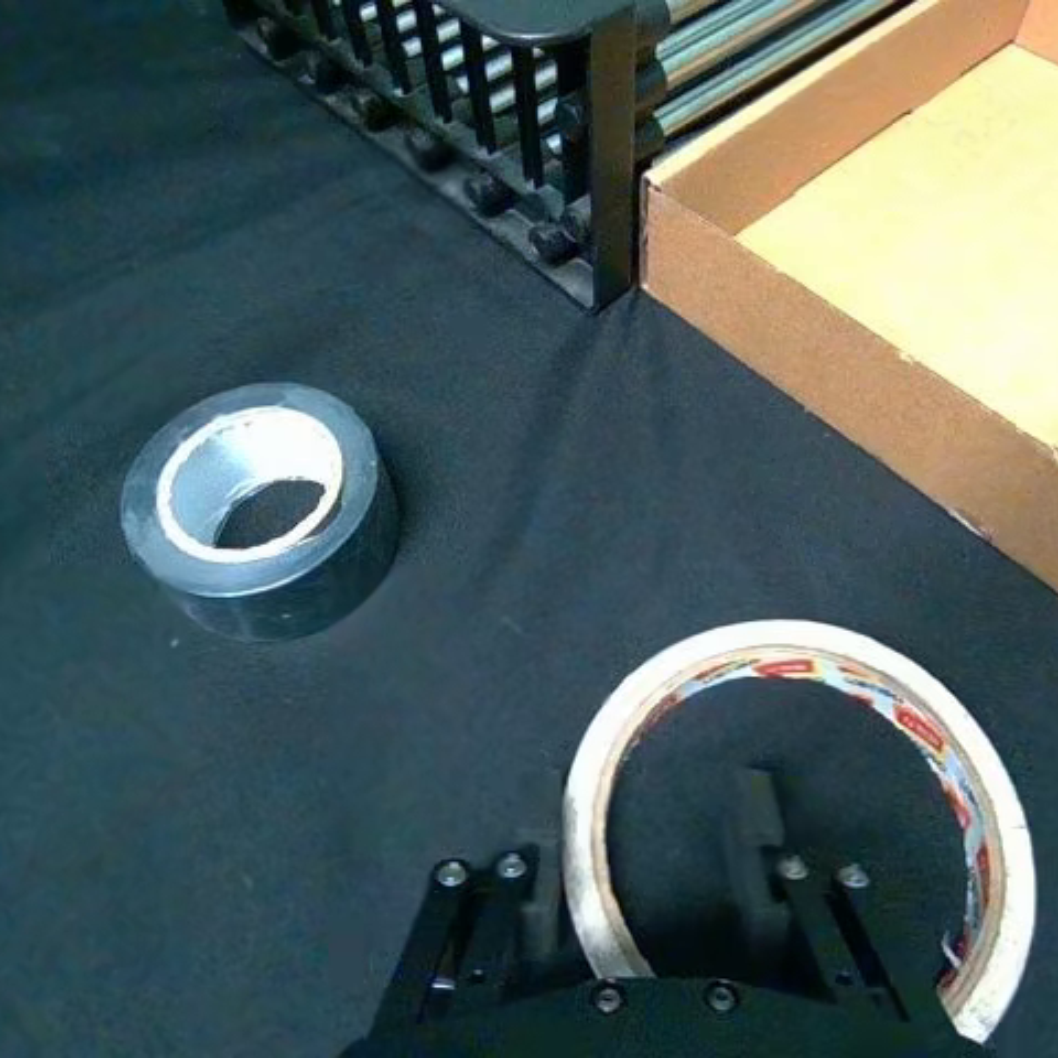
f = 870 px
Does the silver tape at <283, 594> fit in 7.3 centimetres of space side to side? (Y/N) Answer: Y.
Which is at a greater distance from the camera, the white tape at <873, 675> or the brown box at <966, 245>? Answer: The brown box lies farther out.
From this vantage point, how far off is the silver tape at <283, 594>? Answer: 18.7 centimetres or so.
